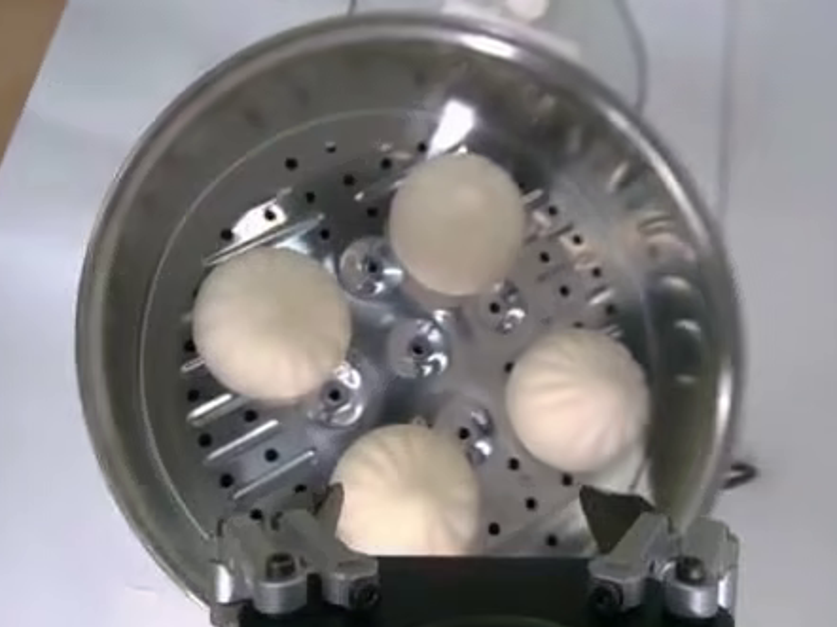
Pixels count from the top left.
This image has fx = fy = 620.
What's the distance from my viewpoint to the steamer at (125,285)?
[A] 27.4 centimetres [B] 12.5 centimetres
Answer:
A
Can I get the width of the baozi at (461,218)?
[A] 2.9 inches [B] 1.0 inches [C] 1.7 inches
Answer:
A
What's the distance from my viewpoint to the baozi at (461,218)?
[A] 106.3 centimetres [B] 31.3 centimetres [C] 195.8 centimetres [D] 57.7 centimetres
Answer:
B
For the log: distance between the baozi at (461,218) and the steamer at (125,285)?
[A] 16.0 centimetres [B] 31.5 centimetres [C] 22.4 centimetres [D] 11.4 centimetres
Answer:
A
